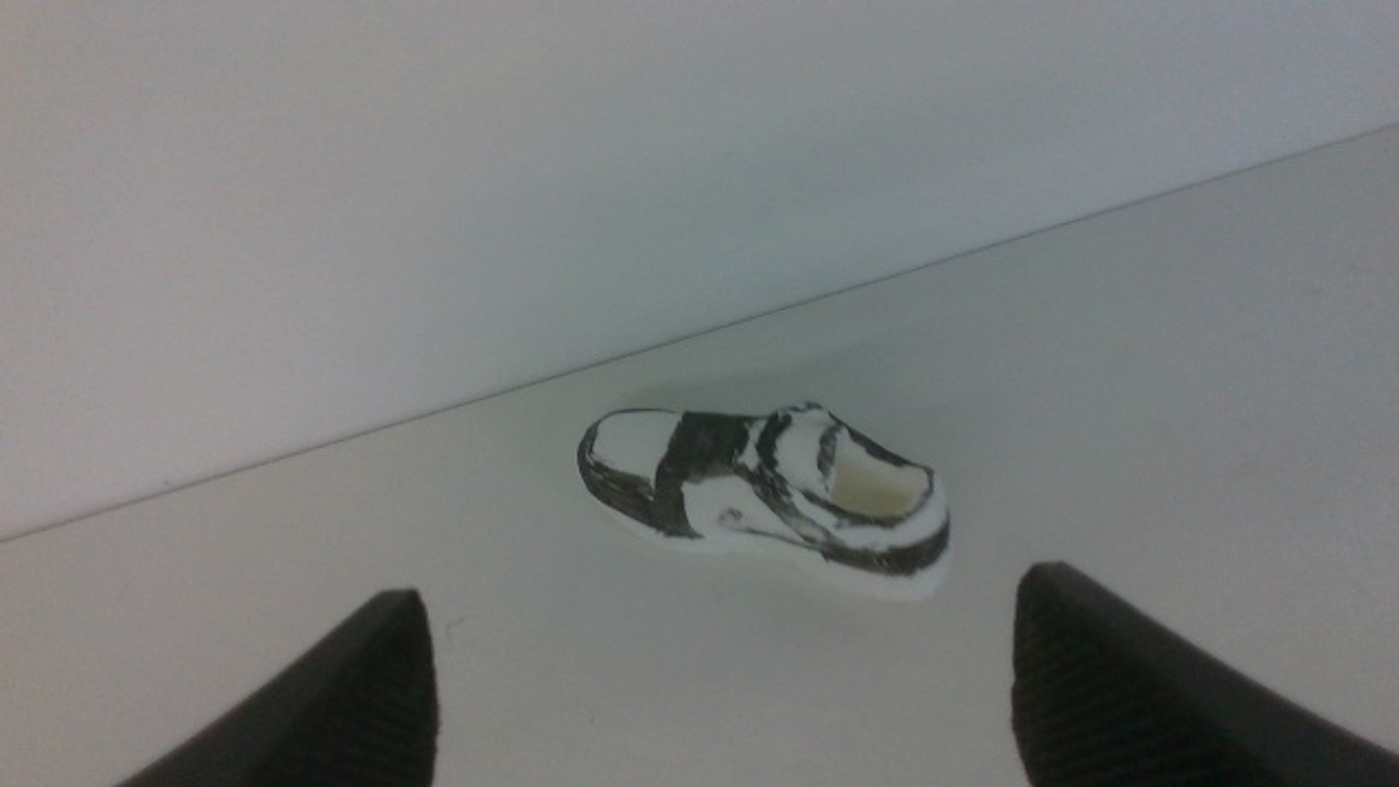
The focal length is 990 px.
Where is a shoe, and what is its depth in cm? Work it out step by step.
Location: (770, 497)
Opposite edges: (582, 436), (950, 524)
Apparent size = √((950 - 582)² + (524 - 436)²) = 378 px
Real size ≈ 16.6 cm
Depth = focal length × real size / apparent size = 990 × 16.6 / 378 = 43.5 cm
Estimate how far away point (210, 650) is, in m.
0.427
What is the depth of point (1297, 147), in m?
0.573
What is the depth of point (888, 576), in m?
0.411
